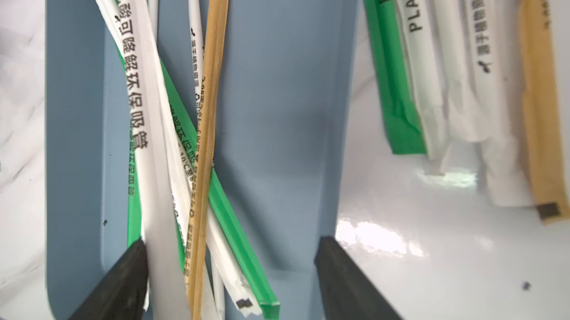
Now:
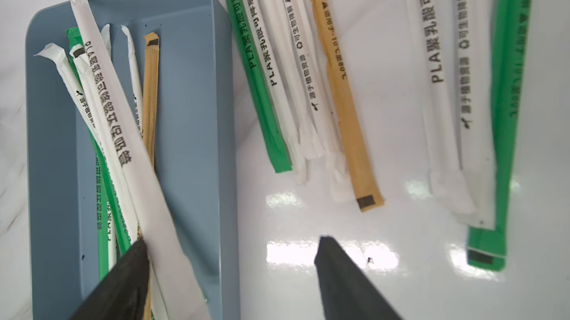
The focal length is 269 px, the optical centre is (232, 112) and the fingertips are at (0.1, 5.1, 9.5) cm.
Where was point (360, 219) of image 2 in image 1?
[534, 230]
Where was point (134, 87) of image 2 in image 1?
[192, 19]
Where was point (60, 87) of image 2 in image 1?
[90, 9]
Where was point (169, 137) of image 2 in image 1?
[235, 93]
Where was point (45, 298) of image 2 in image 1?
[60, 264]
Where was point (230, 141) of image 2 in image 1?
[337, 103]
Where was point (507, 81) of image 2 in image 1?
out of view
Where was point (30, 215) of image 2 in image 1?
[46, 166]
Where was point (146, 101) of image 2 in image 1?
[210, 38]
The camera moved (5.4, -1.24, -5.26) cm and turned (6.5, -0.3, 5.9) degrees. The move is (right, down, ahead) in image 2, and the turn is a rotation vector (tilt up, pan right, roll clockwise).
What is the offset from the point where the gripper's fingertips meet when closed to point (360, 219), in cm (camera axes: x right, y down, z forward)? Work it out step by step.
Same point in image 1: (534, 230)
Lens distortion: small
Corrected for the turn = (534, 230) rotated by (-6.5, 0.3, -5.9) degrees = (566, 235)
Disparity in x = 566 − 360 = 206 px
Pixels from centre = 566 − 232 = 334 px
Depth = (focal length × move right − pixels from centre × move ahead) ÷ disparity = (269 × 5.4 − 334 × (-5.26)) ÷ 206 = (1452.6 − (-1756.84)) ÷ 206 = 3209.44 ÷ 206 = 15.6 cm
Right of the camera ≈ 7.4 cm
Down from the camera ≈ 5.8 cm
Offset = (right, down, depth) − fingertips = (7.4, 5.8, 15.6) − (0.1, 5.1, 9.5) = (7.3, 0.7, 6.1) cm
Between the fingers? no
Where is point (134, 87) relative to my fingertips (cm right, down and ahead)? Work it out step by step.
Same point in image 1: (192, 19)
Lens distortion: small
Corrected for the turn = (192, 19) rotated by (-6.5, 0.3, -5.9) degrees = (187, 56)
Disparity in x = 187 − 134 = 53 px
Pixels from centre = 187 − 232 = -45 px
Depth = (focal length × move right − pixels from centre × move ahead) ÷ disparity = (269 × 5.4 − (-45) × (-5.26)) ÷ 53 = (1452.6 − 236.7) ÷ 53 = 1215.9 ÷ 53 = 22.9 cm
Right of the camera ≈ -8.3 cm
Down from the camera ≈ -1.9 cm
Offset = (right, down, depth) − fingertips = (-8.3, -1.9, 22.9) − (0.1, 5.1, 9.5) = (-8.4, -7.0, 13.4) cm
Between the fingers? no
